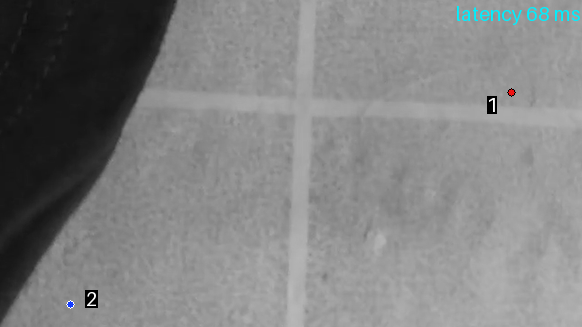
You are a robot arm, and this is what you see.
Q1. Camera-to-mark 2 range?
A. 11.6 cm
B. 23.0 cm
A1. A

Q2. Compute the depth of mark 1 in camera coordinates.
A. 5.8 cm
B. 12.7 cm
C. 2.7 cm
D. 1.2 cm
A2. B

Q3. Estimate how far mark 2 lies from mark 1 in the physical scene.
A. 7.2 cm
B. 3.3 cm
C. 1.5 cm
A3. A

